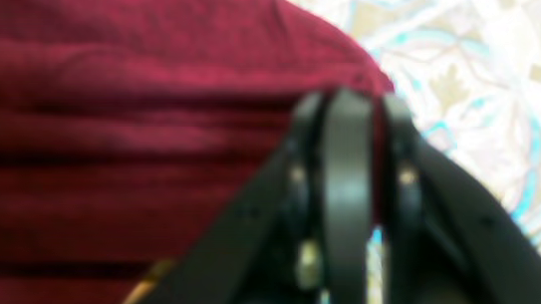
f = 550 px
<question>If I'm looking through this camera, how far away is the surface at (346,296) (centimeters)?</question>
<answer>~10.1 cm</answer>
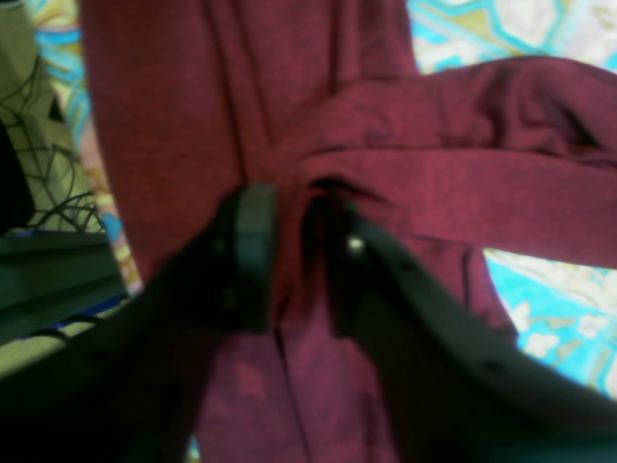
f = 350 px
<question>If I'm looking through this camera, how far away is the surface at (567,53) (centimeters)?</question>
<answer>~17.4 cm</answer>
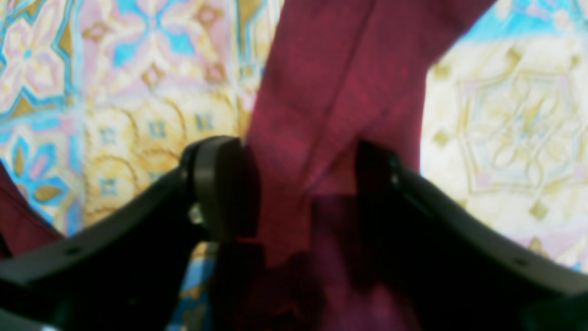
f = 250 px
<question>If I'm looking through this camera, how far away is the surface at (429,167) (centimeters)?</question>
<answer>~11.6 cm</answer>
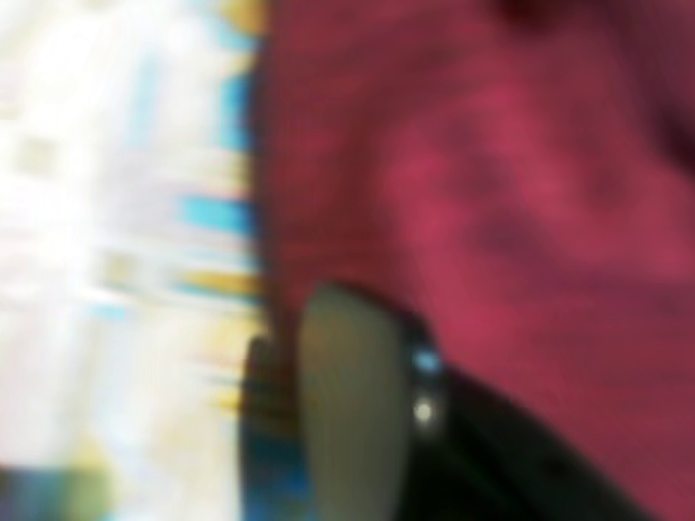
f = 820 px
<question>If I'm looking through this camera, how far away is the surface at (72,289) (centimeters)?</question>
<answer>~13.5 cm</answer>
